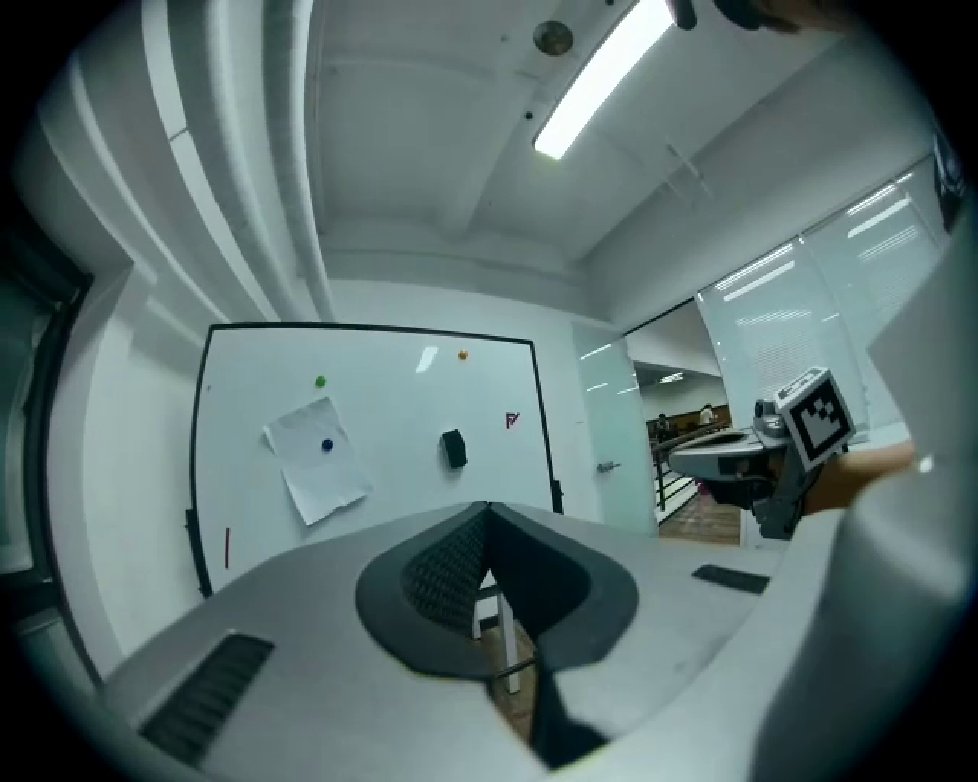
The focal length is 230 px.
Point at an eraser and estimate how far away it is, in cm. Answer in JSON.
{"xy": [453, 449], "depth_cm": 68.4}
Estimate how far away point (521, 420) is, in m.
0.846
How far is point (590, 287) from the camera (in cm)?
277.3
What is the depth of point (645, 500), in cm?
200.0
